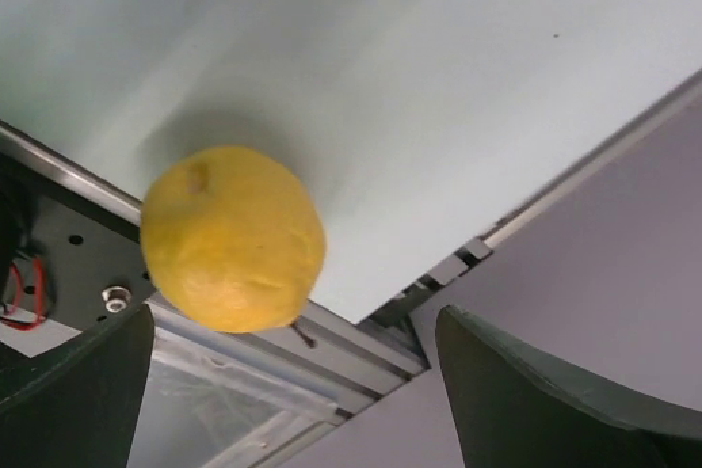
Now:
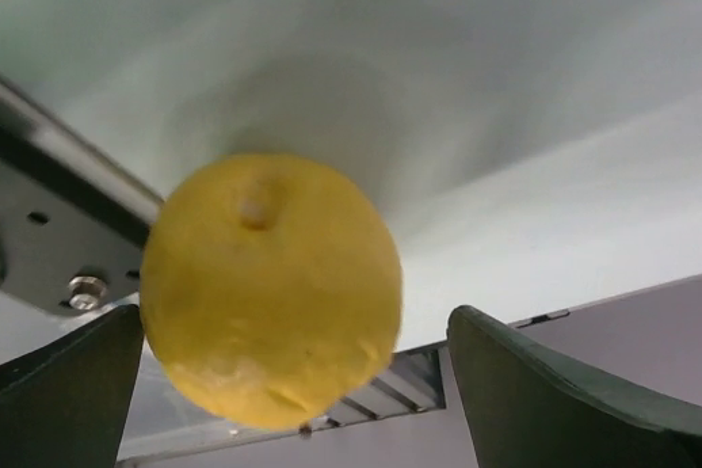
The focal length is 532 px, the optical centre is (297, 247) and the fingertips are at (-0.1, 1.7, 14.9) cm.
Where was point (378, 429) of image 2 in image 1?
[383, 408]
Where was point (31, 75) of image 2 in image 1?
[59, 137]
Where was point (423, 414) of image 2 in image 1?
[415, 380]
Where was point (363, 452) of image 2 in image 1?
[376, 431]
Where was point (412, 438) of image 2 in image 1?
[413, 404]
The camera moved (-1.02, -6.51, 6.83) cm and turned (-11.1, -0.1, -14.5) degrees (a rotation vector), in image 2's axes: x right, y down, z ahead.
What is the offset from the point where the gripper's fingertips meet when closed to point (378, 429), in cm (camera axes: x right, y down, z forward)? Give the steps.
In image 1: (383, 408)
Lens distortion: small
With the camera's turn undone = (383, 408) rotated by (11.1, 0.1, 14.5) degrees = (352, 317)
Parallax in y = 317 − 429 = -112 px
Pixels from centre = 317 − 247 = 70 px
Depth = (focal length × move down − pixels from centre × move ahead) ÷ parallax = (532 × (-6.51) − 70 × 6.83) ÷ (-112) = (-3463.32 − 478.1) ÷ (-112) = -3941.42 ÷ (-112) = 35.2 cm
Right of the camera = (x − centre x) × depth ÷ focal length = (378 − 297) × 35.2 ÷ 532 = 5.4 cm
Down from the camera = (y − centre y) × depth ÷ focal length = (429 − 247) × 35.2 ÷ 532 = 12.0 cm
From the fingertips = (right, down, depth) − fingertips = (5.4, 12.0, 35.2) − (-0.1, 1.7, 14.9) = (5.5, 10.3, 20.3) cm
Between the fingers? no
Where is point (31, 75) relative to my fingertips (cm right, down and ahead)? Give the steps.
In image 1: (59, 137)
Lens distortion: small
With the camera's turn undone = (59, 137) rotated by (11.1, 0.1, 14.5) degrees = (94, -37)
Parallax in y = -37 − 75 = -112 px
Pixels from centre = -37 − 247 = -284 px
Depth = (focal length × move down − pixels from centre × move ahead) ÷ parallax = (532 × (-6.51) − (-284) × 6.83) ÷ (-112) = (-3463.32 − (-1939.72)) ÷ (-112) = -1523.6 ÷ (-112) = 13.6 cm
Right of the camera = (x − centre x) × depth ÷ focal length = (31 − 297) × 13.6 ÷ 532 = -6.8 cm
Down from the camera = (y − centre y) × depth ÷ focal length = (75 − 247) × 13.6 ÷ 532 = -4.4 cm
From the fingertips = (right, down, depth) − fingertips = (-6.8, -4.4, 13.6) − (-0.1, 1.7, 14.9) = (-6.7, -6.1, -1.3) cm
Between the fingers? no
